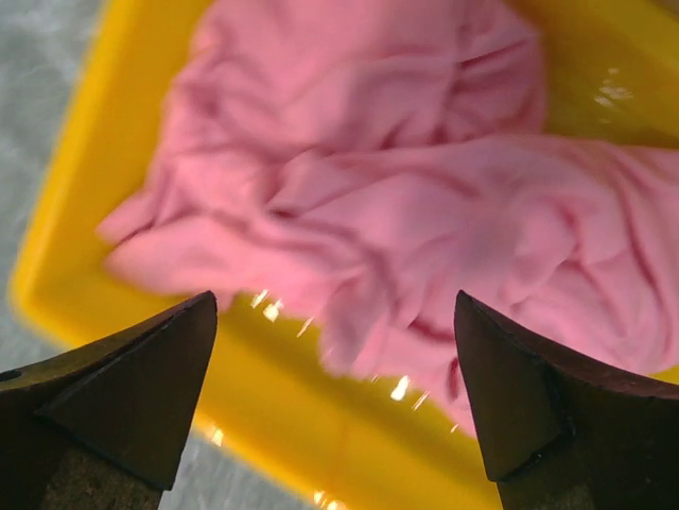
Looking through the camera, the pink cloth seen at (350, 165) is about 18.4 cm away.
Seen from the camera, the yellow bin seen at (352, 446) lies at a depth of 23.4 cm.
Laterally, the pink cloth lies away from the gripper tips by 0.6 cm right.
The sideways correction needed to align the end effector with the yellow bin is 0.8 cm right.
